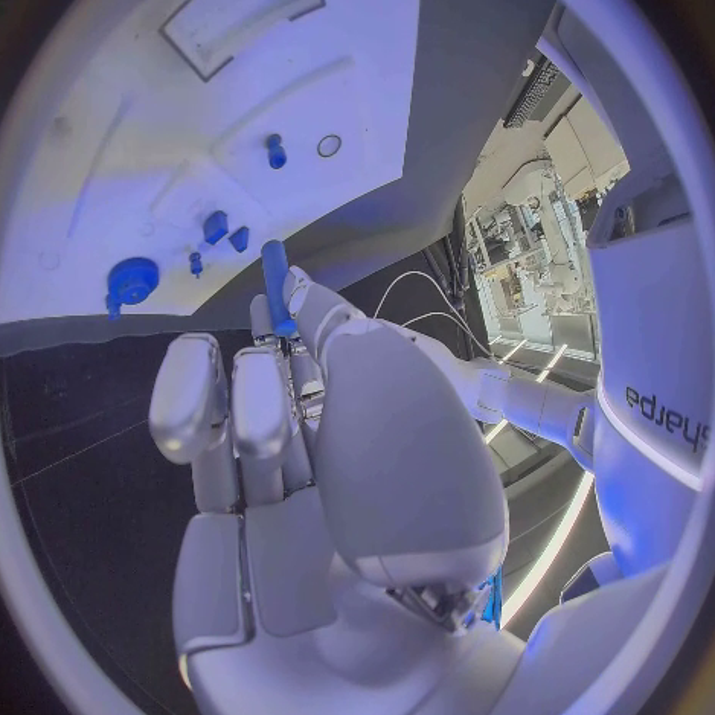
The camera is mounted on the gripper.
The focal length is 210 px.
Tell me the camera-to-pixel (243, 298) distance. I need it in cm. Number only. 36.3
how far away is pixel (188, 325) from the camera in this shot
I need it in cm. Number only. 32.7
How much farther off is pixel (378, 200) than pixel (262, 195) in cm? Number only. 10.9
